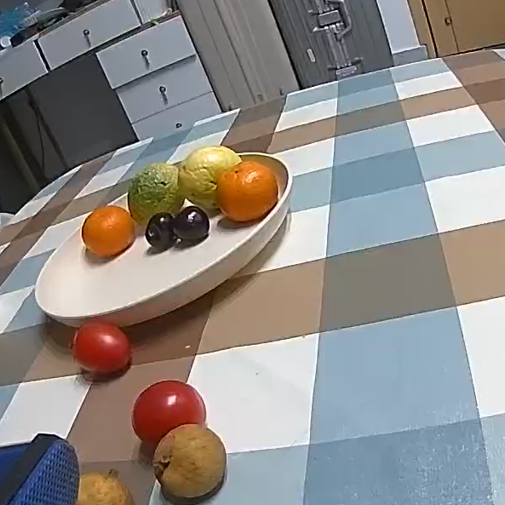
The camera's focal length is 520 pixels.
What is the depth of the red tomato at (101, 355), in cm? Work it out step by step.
Real size ≈ 2.8 cm
Endpoints: (101, 322), (101, 374)
Apparent size = 374 - 322 = 52 px
Distance = focal length · real size / apparent size = 520 · 2.8 / 52 = 28.0 cm
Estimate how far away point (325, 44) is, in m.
1.631
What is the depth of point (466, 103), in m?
0.427
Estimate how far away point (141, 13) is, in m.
1.592
